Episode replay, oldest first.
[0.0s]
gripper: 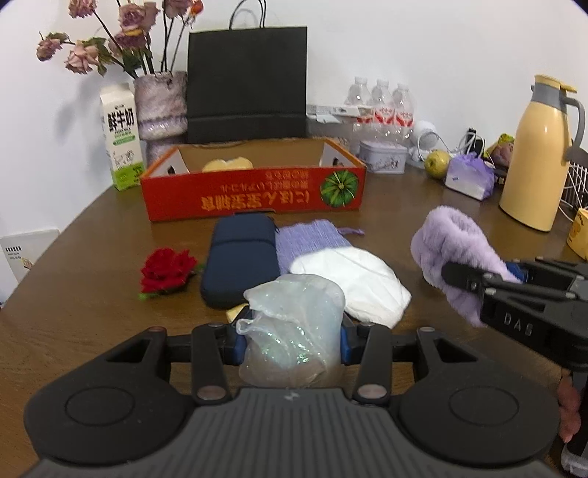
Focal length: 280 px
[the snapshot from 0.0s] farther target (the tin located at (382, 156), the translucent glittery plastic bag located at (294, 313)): tin
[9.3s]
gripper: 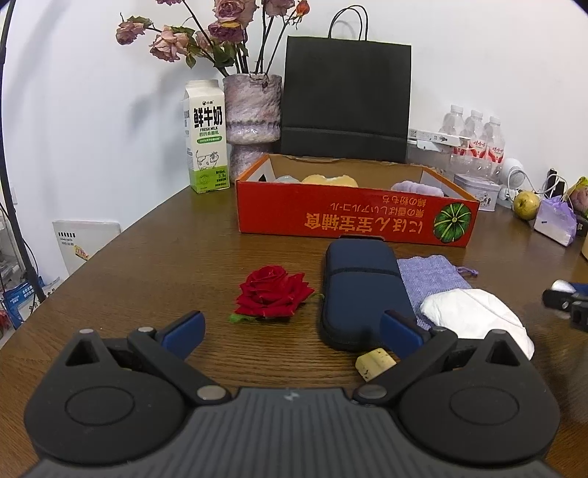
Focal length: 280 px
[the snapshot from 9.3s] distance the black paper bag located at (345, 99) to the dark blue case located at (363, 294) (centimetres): 42.9
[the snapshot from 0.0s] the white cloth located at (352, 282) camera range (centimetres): 24.8
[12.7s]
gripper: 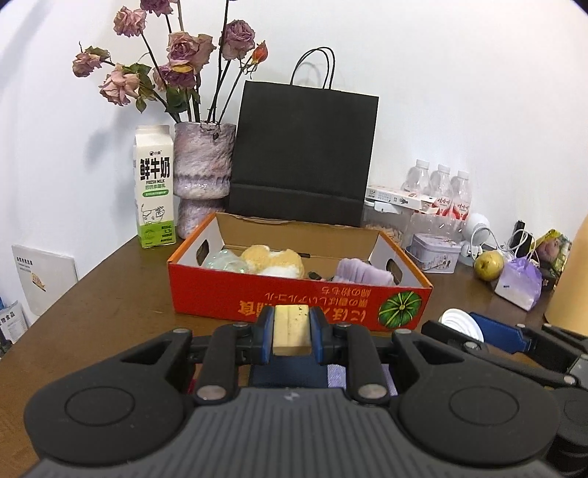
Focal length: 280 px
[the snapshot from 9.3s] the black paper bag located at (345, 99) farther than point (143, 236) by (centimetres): 12.7
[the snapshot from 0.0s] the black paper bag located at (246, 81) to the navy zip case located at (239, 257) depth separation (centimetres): 23.5
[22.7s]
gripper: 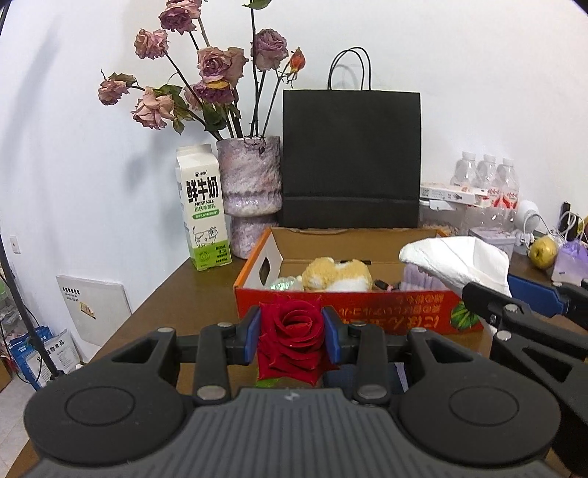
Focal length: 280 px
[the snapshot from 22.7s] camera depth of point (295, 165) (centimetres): 48.7
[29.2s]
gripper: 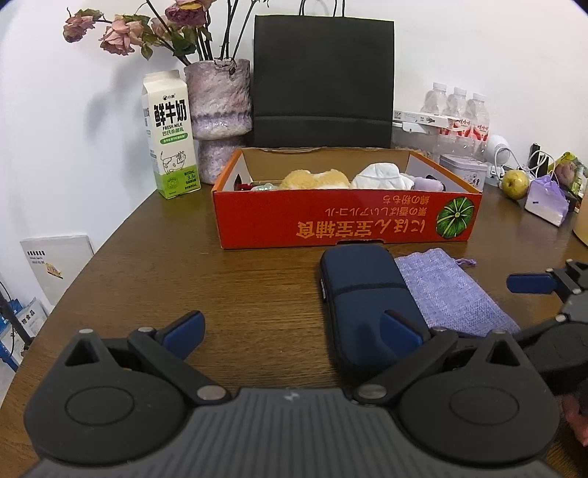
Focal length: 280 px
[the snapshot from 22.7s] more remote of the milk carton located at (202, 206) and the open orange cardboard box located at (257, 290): milk carton
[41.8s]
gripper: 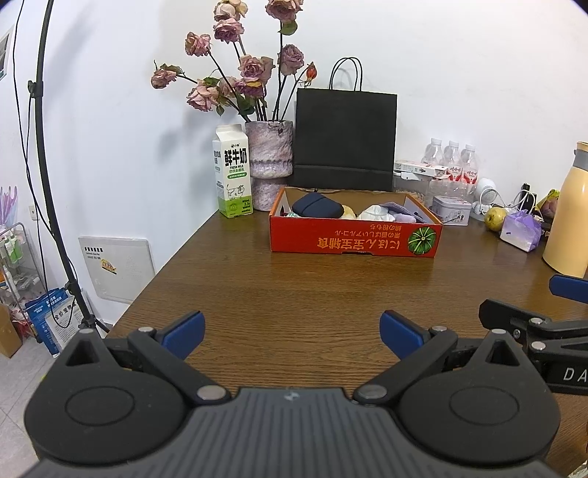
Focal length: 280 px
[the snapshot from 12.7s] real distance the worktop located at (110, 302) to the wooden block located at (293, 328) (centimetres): 32.4
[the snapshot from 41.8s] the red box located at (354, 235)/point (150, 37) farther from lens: point (150, 37)
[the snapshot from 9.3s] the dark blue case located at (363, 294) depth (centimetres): 20.9
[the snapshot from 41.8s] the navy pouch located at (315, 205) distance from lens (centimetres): 55.2
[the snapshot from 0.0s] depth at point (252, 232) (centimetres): 29.7
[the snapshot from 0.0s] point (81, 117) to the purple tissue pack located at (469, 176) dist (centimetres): 101.2
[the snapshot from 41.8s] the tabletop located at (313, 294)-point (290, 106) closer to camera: tabletop located at (313, 294)
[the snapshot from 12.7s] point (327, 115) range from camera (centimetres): 46.0
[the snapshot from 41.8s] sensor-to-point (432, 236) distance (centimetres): 48.0
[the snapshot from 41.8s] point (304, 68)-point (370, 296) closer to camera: point (370, 296)
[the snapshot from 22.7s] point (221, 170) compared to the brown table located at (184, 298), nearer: brown table located at (184, 298)
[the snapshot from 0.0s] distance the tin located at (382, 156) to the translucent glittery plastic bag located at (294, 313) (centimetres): 56.5
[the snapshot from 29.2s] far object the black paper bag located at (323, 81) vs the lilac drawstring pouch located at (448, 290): black paper bag
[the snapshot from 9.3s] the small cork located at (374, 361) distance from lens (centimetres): 16.5
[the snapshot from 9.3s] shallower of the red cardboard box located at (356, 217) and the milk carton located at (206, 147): red cardboard box
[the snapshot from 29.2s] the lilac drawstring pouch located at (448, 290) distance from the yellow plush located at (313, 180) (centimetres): 22.1
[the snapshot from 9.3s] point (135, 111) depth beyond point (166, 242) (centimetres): 28.5
